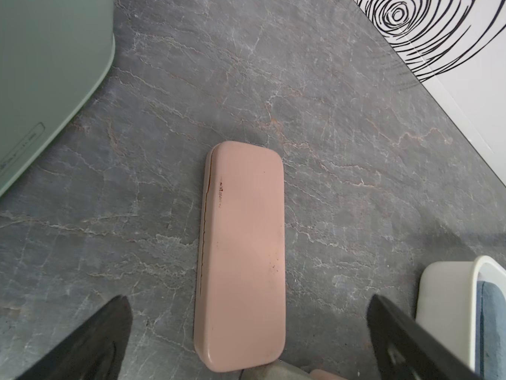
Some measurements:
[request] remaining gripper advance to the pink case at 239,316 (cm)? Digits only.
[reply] 5.8
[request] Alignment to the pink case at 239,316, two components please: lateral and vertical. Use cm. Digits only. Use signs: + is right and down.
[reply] -0.8, 9.4
